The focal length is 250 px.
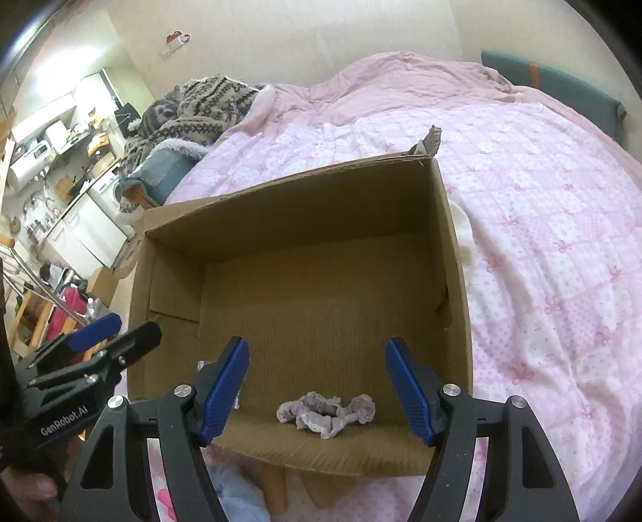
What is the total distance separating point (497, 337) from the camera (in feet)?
0.63

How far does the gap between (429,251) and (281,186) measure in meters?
0.14

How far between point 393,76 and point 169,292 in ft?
4.30

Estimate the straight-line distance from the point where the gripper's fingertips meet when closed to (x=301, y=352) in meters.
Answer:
0.10

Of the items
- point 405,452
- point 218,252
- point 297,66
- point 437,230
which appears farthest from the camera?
point 297,66

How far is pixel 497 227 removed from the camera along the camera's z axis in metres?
0.25

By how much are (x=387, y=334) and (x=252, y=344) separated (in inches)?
5.46

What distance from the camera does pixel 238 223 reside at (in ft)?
0.69

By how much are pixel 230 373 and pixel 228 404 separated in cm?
1.3

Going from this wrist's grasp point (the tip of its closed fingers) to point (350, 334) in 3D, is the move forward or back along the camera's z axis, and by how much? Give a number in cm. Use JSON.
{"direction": "forward", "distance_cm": 8.8}

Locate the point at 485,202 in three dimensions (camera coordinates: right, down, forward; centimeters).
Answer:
(23.4, -10.6, 27.9)

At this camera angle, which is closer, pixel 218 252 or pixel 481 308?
pixel 481 308

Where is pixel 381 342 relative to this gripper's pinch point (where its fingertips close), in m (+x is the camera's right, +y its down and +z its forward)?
(0.054, 0.019, 0.077)

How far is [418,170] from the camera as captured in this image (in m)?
0.14

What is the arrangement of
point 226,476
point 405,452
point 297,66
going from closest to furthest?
point 405,452 < point 226,476 < point 297,66

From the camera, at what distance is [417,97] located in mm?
731

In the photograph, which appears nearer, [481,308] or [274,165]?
[481,308]

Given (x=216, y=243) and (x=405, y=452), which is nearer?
(x=405, y=452)

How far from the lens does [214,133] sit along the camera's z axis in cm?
62.9

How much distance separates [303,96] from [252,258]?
1.24 metres

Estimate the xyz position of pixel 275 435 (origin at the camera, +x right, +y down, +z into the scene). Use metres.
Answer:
(-0.033, 0.119, 0.159)

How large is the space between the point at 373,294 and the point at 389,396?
93 millimetres

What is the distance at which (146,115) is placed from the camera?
634mm

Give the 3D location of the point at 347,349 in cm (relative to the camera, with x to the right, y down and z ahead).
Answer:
(2.5, 6.4, 21.4)

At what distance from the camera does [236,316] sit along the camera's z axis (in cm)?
26.7

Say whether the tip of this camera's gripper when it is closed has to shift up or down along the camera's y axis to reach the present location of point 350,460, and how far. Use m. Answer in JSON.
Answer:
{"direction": "down", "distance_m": 0.070}

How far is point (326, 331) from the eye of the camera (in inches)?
8.89
